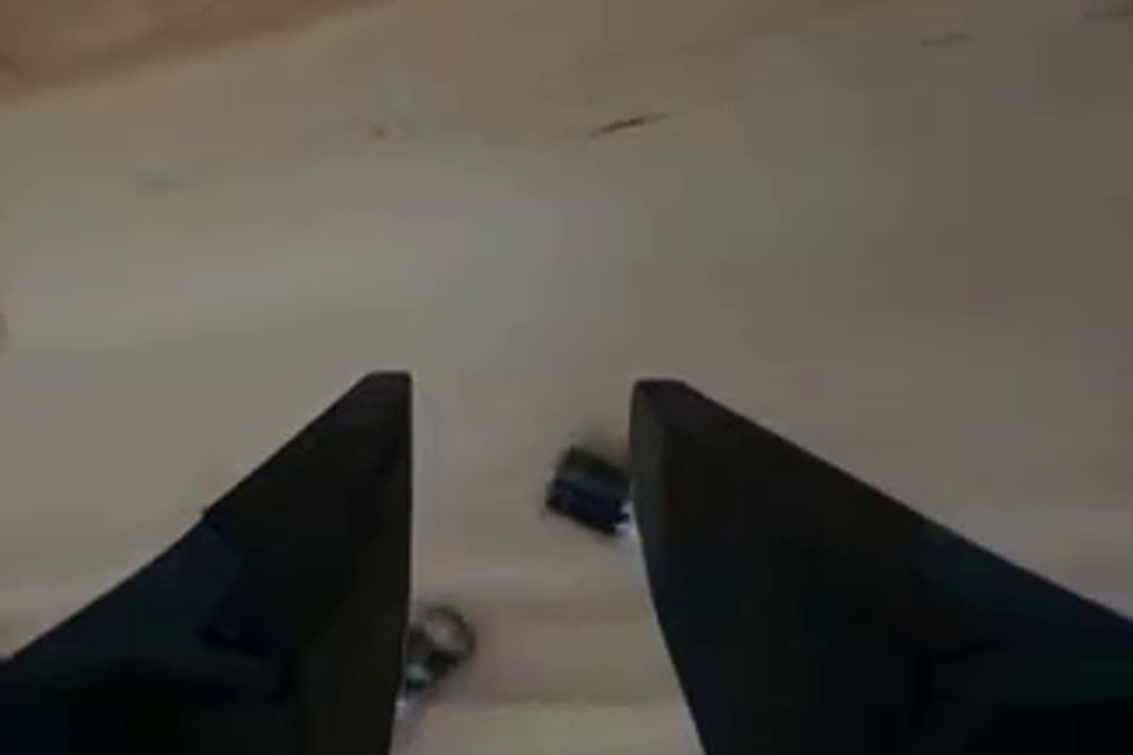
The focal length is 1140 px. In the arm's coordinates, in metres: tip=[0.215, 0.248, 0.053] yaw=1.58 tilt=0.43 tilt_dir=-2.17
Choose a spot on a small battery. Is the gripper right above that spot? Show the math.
Small battery: pixel (589, 487)
Spot straight below the gripper: (625, 318)
Error right in the image ≈ -0.005 m
Error up in the image ≈ -0.026 m
Image right, in the arm's axes = (cos(yaw), sin(yaw)) = (cos(1.58), sin(1.58)) = (-0.009, 1.000)
Image up, in the arm's axes = (-sin(yaw), cos(yaw)) = (-1.000, -0.009)
Move = error right · image right + error up · image up = -0.005 · (-0.009, 1.000) + (-0.026) · (-1.000, -0.009) = (0.026, -0.005) m
Target = tip + move = (0.215, 0.248) + (0.026, -0.005) = (0.241, 0.243) m
Length of the move = √(0.026² + (-0.005)²) = 0.026 m
Lined up (within 0.02 m)? 0.026 ≥ 0.02, so no
